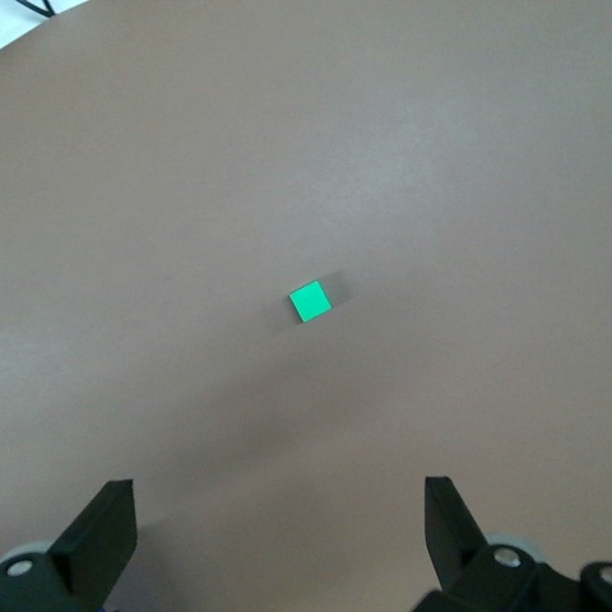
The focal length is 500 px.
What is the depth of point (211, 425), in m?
0.609
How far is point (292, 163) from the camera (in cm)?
55.9
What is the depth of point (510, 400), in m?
0.589
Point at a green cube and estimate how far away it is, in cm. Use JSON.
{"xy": [311, 302], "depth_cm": 55.0}
